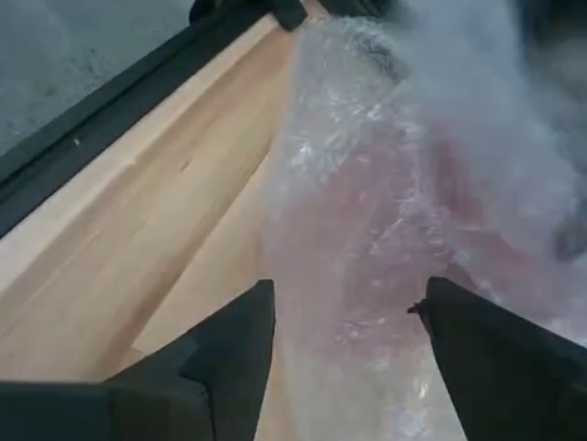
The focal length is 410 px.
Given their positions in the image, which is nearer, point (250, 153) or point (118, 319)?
point (118, 319)

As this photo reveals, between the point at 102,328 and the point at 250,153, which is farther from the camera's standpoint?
the point at 250,153

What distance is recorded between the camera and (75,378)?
0.424 ft

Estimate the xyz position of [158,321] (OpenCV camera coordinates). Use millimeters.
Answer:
(-49, 37, 151)

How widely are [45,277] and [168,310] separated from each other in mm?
42

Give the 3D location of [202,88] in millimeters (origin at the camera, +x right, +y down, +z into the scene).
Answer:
(-45, -65, 205)

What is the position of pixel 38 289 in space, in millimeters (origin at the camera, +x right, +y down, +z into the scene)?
(-82, 22, 133)

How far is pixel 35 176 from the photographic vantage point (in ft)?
0.478

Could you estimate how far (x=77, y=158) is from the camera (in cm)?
15.7

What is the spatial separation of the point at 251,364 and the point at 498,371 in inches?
1.79

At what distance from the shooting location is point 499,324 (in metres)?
0.075

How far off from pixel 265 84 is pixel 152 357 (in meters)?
0.194

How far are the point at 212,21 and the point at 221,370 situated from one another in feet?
0.707

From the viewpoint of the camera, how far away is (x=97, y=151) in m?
0.162

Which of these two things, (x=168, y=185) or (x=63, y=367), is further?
(x=168, y=185)

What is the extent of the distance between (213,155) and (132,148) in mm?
37

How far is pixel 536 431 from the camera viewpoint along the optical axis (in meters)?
0.061

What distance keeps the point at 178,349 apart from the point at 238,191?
131 millimetres

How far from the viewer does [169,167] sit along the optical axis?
0.582ft

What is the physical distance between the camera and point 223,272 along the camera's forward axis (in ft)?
0.567

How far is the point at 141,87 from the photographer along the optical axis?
18.5 cm
